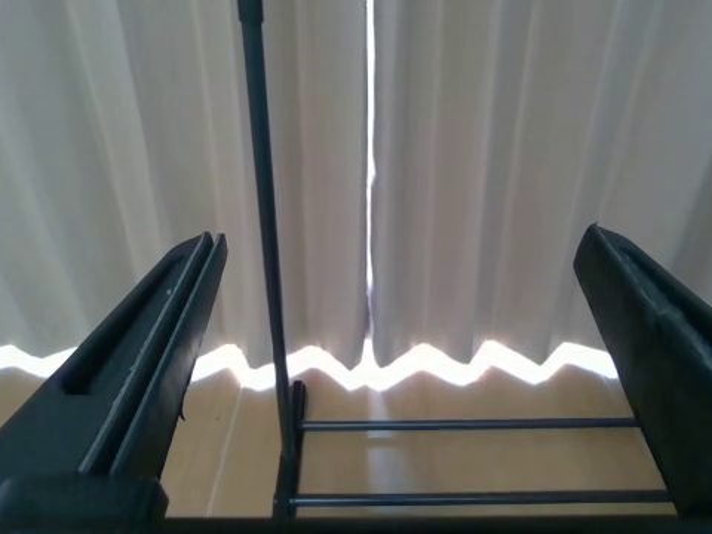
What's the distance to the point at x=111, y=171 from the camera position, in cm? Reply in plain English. The point at x=111, y=171 has a depth from the camera of 91.3 centimeters.
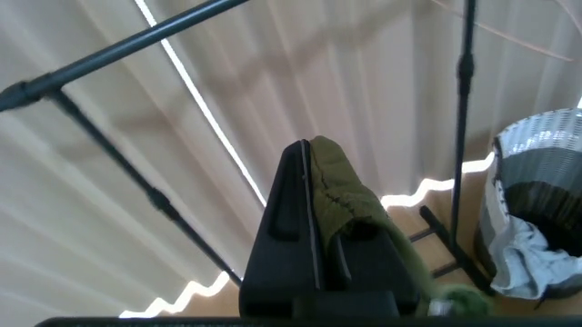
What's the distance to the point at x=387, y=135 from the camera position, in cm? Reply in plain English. The point at x=387, y=135 has a depth from the camera of 104.5 centimeters.
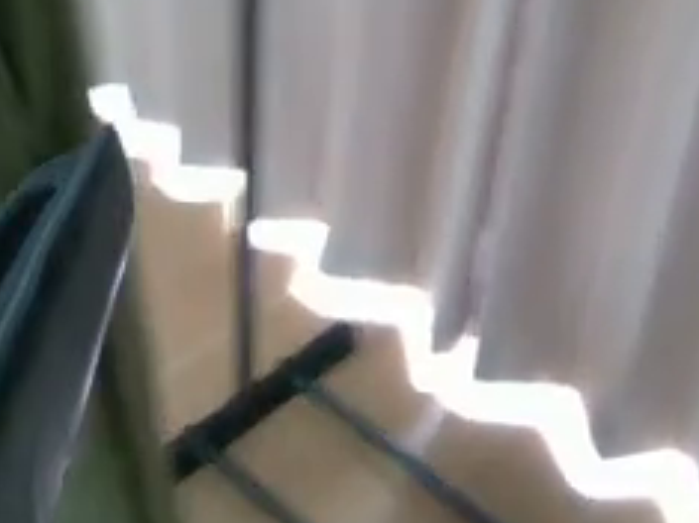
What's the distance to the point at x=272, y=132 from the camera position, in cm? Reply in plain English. The point at x=272, y=132 has a depth from the camera of 128.7 centimeters.
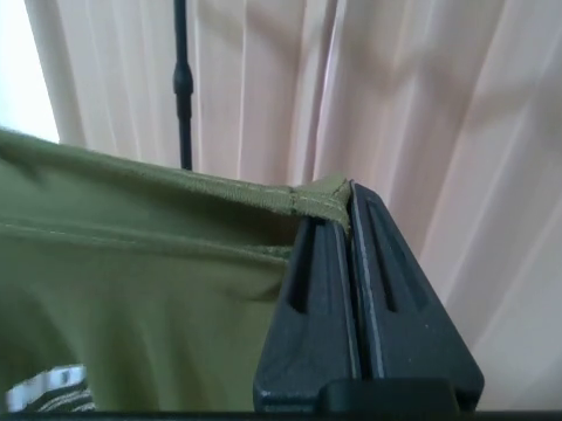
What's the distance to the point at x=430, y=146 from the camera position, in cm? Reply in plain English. The point at x=430, y=146 has a depth from the camera of 68.3 centimeters.
